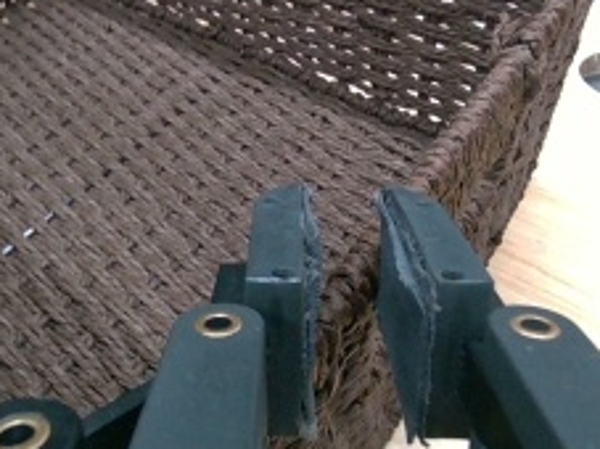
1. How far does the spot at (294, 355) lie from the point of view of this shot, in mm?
About 80 millimetres
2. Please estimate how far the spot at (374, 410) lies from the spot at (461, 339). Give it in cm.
About 10.0 centimetres
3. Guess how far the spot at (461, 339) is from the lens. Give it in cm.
About 7.7 centimetres
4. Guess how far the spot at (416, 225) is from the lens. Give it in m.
About 0.088 metres
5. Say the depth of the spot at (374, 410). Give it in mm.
About 169 millimetres
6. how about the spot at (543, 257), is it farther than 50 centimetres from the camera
No
